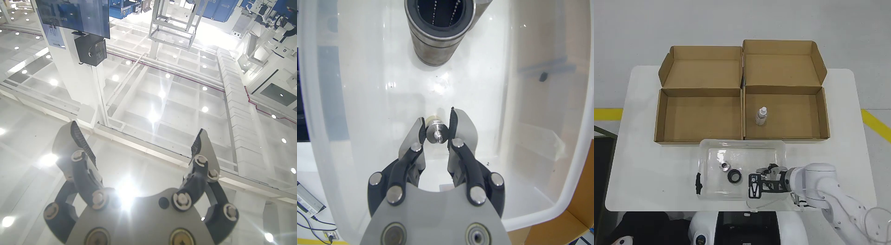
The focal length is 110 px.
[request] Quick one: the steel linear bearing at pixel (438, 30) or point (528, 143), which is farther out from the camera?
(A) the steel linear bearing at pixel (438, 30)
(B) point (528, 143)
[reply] (B)
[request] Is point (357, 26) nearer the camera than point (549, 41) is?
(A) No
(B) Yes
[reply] (A)
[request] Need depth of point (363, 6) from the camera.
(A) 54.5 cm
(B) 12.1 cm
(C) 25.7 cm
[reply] (B)
